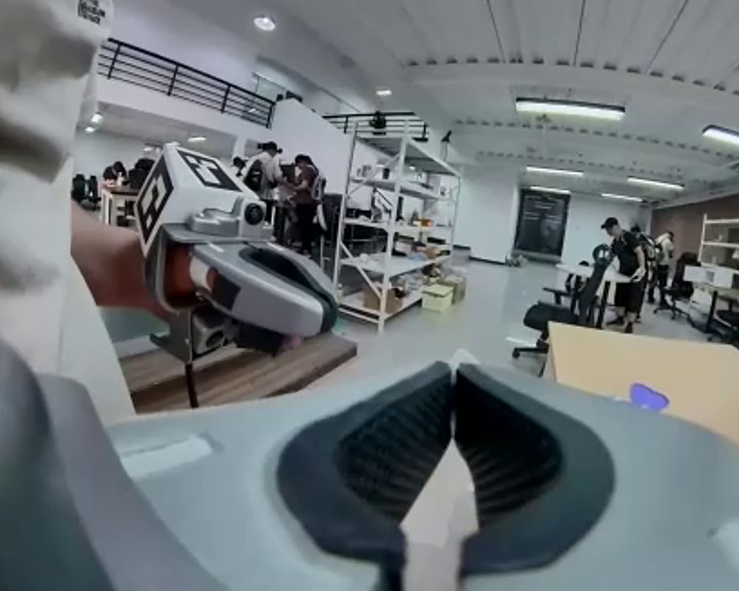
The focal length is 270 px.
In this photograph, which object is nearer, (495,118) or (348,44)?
(348,44)

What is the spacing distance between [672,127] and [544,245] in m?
3.626

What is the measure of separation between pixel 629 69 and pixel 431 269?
12.197 ft

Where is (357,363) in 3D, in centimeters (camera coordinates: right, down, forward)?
(-10.4, 55.1, 232.9)

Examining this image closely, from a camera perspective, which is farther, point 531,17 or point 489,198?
point 489,198

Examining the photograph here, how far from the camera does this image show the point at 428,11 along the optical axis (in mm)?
1523

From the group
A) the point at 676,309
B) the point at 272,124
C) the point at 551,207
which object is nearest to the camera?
the point at 676,309

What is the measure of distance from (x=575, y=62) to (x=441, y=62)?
151.6 centimetres

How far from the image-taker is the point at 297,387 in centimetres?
189.8

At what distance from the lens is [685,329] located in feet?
8.463

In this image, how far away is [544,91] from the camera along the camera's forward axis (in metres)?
2.254

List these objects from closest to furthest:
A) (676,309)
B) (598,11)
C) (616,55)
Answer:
(598,11), (616,55), (676,309)

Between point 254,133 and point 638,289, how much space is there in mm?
9829

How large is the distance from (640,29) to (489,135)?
3335 mm

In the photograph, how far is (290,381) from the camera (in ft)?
6.117

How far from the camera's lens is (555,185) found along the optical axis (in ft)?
14.803

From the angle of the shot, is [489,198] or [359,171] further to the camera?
[489,198]

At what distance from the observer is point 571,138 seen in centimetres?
316.4

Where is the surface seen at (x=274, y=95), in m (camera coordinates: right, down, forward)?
(-3.520, -6.161, 7.610)

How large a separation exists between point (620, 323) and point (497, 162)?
12.794 feet

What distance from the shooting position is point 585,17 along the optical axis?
929mm

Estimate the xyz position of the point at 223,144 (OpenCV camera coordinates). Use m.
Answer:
(-4.539, -4.084, 7.262)

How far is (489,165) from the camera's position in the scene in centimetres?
485.1
